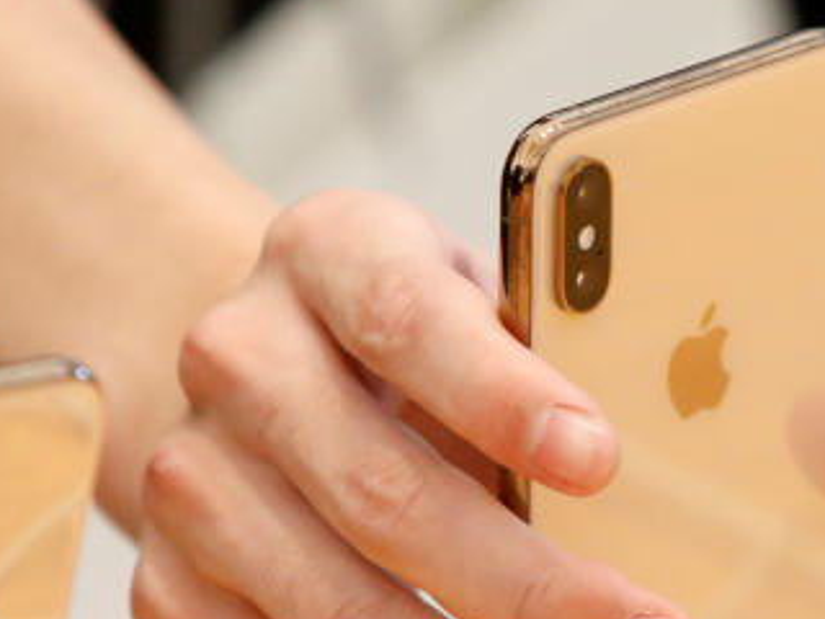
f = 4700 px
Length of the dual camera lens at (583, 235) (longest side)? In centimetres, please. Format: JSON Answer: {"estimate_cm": 2.3}
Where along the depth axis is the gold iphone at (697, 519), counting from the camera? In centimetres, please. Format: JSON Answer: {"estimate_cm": 74.8}
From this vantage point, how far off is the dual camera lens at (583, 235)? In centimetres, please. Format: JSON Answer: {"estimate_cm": 71.9}
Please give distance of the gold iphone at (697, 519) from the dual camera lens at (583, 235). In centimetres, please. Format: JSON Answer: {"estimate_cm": 5.4}
